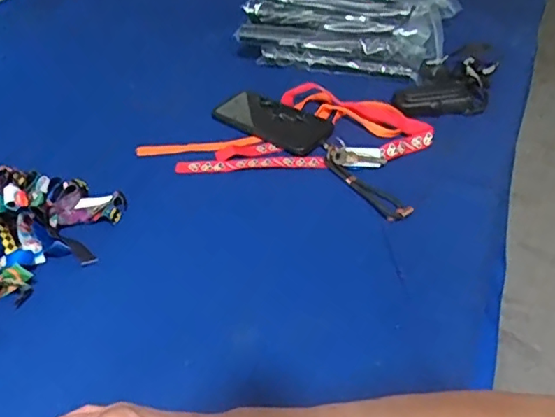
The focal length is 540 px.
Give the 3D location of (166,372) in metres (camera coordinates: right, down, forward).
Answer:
(-0.100, 0.146, 0.481)

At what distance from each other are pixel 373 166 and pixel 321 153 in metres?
0.07

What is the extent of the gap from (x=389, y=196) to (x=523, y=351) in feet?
2.96

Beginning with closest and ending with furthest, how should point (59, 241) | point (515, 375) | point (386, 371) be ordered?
point (386, 371)
point (59, 241)
point (515, 375)

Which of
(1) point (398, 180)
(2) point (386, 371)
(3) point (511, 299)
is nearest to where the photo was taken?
(2) point (386, 371)

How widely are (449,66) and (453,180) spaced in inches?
11.48

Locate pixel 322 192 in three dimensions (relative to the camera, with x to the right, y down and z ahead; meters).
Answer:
(0.054, -0.019, 0.647)

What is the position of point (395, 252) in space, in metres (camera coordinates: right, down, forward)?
(0.126, 0.048, 0.578)

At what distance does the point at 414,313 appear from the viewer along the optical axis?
526 millimetres

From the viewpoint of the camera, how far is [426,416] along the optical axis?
36.7 centimetres

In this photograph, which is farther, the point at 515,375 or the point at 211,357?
the point at 515,375

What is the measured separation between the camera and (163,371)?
48.1 centimetres

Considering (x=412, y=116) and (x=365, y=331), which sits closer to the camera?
(x=365, y=331)

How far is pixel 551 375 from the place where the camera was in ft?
4.15

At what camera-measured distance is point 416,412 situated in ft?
1.22

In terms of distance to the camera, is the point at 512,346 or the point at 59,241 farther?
the point at 512,346

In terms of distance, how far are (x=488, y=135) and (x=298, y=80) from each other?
31.3 centimetres

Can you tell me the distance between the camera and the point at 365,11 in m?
0.82

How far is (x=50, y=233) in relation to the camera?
0.58 m

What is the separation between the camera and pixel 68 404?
1.487 ft

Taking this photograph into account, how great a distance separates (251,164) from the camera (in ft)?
2.25

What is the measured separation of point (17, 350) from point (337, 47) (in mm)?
626

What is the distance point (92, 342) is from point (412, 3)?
0.63 metres
